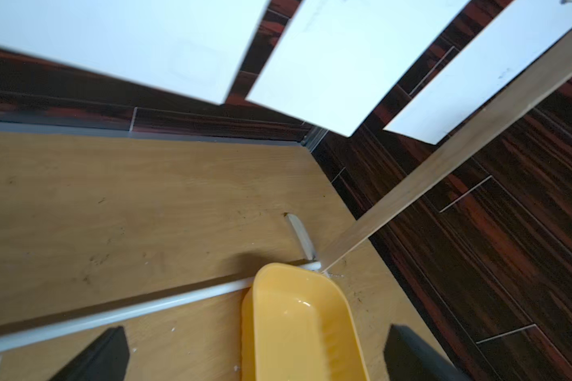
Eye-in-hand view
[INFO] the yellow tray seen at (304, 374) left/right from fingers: Right: 0.073 meters.
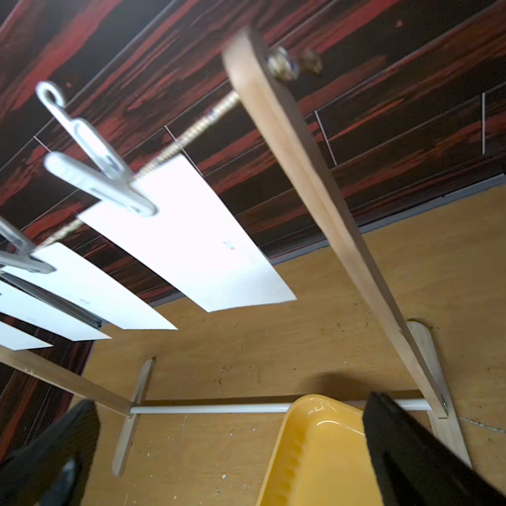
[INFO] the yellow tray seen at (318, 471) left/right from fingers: Right: 0.127 meters.
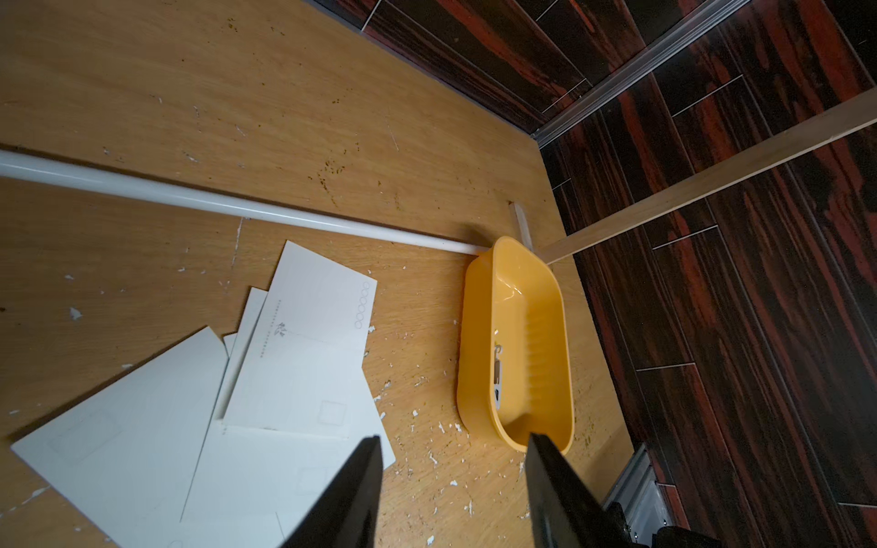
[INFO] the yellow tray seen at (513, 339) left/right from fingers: Right: 0.095 meters.
